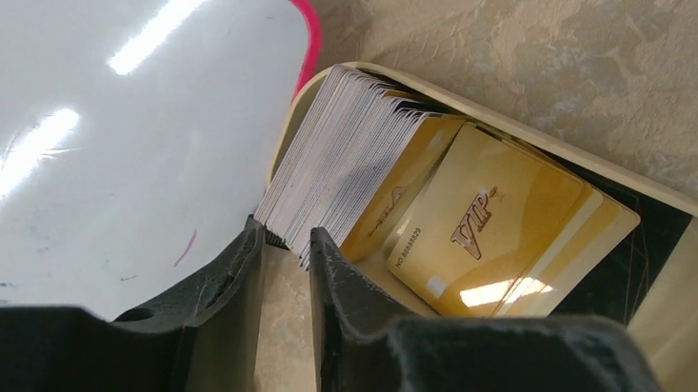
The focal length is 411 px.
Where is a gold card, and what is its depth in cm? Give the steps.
Location: (493, 220)
Endpoints: (433, 307), (527, 153)
Size in the image = sqrt((527 - 433)^2 + (307 - 153)^2) = 180 px
True size ≈ 8.5 cm
Depth = focal length * true size / size in the image = 411 * 8.5 / 180 = 19.4 cm
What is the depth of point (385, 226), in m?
0.20
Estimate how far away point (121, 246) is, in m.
0.24
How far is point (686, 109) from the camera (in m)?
0.15
